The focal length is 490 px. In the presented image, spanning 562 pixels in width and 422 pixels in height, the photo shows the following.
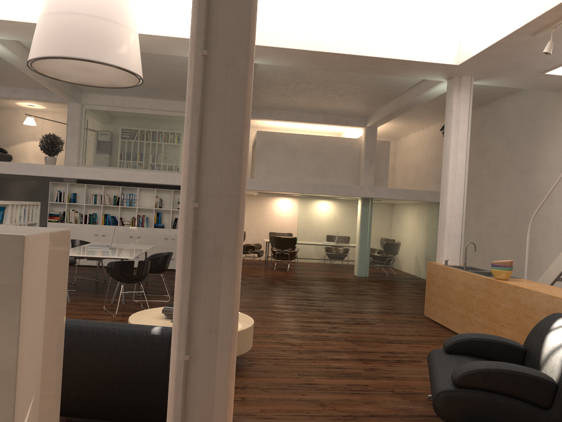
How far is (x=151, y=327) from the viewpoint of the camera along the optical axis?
3655 mm

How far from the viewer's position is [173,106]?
50.8ft

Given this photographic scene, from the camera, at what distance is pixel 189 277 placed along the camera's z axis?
3.05 m

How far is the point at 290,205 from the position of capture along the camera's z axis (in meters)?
19.9

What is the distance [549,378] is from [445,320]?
5.27 meters

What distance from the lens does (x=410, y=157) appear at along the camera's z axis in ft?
61.6

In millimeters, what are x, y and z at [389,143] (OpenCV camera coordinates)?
(3759, -2351, 16880)

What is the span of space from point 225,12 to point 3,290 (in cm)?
210

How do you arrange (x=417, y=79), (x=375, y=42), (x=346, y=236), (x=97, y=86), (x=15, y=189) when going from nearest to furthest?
(x=97, y=86), (x=375, y=42), (x=417, y=79), (x=346, y=236), (x=15, y=189)

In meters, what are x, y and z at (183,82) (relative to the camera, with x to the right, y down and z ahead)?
(-2.62, -3.45, 13.10)

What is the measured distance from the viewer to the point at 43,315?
2047mm

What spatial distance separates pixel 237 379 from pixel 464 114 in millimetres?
7054

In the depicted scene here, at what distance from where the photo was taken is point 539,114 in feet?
36.3

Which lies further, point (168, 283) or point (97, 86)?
point (168, 283)

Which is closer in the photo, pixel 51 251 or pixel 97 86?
pixel 51 251

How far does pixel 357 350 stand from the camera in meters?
7.45

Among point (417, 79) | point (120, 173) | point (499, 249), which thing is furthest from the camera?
point (120, 173)

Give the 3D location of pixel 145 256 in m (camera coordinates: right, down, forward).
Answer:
(-3.50, 1.17, 12.60)

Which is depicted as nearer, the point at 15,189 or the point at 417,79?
the point at 417,79

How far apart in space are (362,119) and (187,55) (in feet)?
26.3

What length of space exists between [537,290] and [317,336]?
3414mm

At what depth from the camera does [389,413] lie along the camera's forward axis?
5123 mm

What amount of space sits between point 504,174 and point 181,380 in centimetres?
1138
